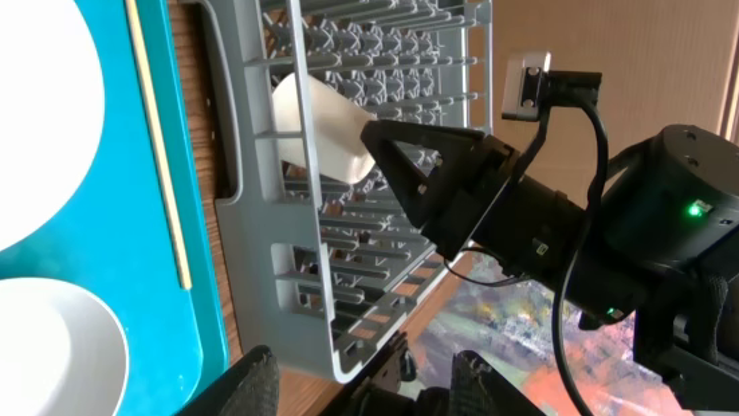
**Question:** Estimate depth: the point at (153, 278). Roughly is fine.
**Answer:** 0.32 m.

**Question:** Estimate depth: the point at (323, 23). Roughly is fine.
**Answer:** 0.45 m.

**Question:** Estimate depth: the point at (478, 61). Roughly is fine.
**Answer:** 0.70 m.

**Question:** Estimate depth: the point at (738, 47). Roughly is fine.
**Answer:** 0.70 m.

